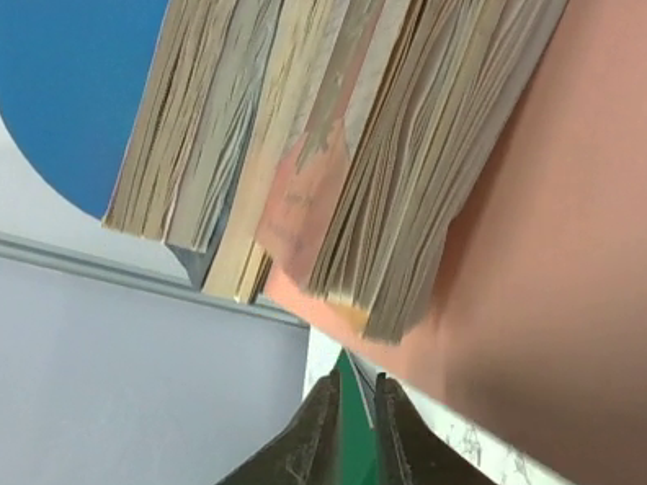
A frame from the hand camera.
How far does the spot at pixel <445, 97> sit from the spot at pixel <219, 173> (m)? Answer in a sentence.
The 3D distance between the spot at pixel <219, 173> and the spot at pixel <445, 97> comes to 0.146 m.
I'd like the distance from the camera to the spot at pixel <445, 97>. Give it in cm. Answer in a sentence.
Seen from the camera, the spot at pixel <445, 97> lies at a depth of 14.7 cm.
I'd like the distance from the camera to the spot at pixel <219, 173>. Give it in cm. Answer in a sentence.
The spot at pixel <219, 173> is at a depth of 27.5 cm.
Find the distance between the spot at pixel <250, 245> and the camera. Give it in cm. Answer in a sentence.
The spot at pixel <250, 245> appears at a camera distance of 26.6 cm.
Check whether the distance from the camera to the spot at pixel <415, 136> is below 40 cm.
Yep
